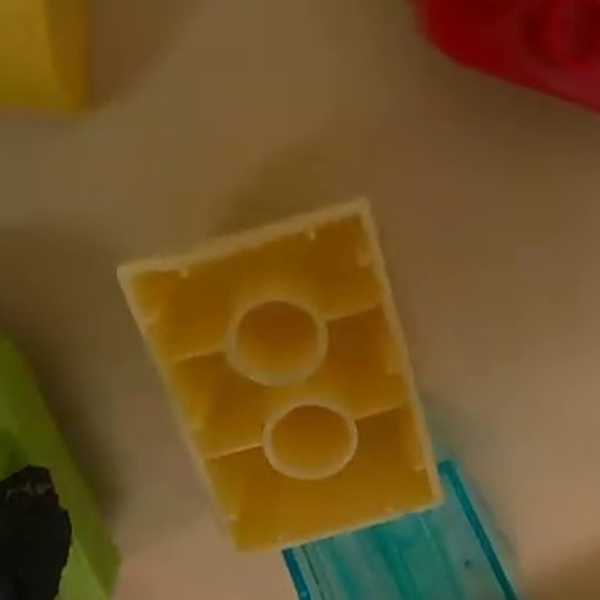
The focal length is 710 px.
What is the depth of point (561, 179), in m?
0.113
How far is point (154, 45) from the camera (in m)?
0.101
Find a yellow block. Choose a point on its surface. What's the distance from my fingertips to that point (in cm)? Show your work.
Where the fingertips would meet: at (366, 510), depth ~ 9.5 cm
Yellow block: at (272, 334), depth ~ 9.6 cm
Ahead = object depth - fingertip depth = 9.6 - 9.5 = 0.1 cm
Right of the fingertips ~ -1.3 cm
Down from the fingertips ~ -2.4 cm
Straight-line distance = sqrt(ahead**2 + right**2 + down**2) = sqrt(0.1**2 + (-1.3)**2 + (-2.4)**2) = 2.7 cm
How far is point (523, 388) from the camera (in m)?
0.125
